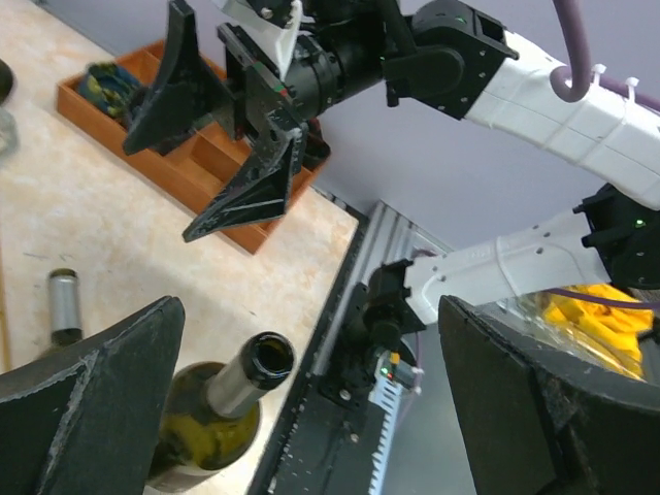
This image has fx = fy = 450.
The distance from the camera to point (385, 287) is 54 centimetres.
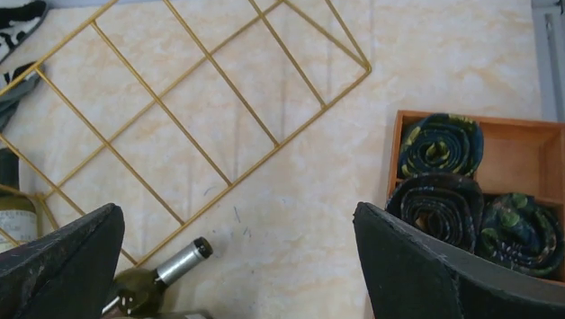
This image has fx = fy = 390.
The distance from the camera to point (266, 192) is 53 centimetres.
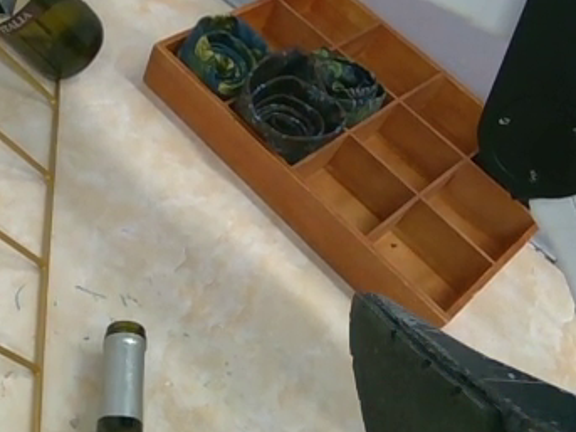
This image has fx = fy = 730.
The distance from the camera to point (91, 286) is 54 centimetres.
